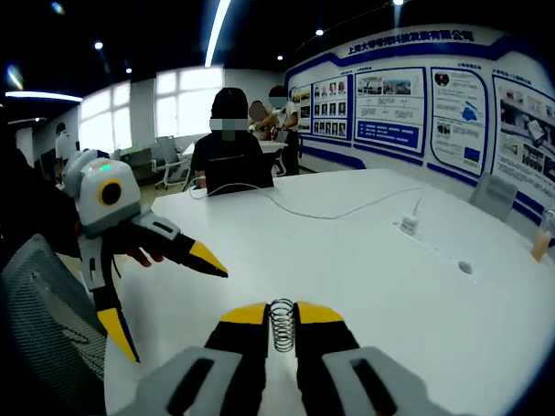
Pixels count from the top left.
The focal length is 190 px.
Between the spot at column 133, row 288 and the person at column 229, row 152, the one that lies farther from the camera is the person at column 229, row 152.
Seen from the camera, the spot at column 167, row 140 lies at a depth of two hundred eight centimetres.
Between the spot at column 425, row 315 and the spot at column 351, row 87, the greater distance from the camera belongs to the spot at column 351, row 87.
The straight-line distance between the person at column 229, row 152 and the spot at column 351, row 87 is two hundred fifty-four centimetres.
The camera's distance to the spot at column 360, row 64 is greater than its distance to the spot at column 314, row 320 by one hundred ninety-five centimetres.
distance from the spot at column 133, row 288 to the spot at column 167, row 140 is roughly two hundred forty-one centimetres
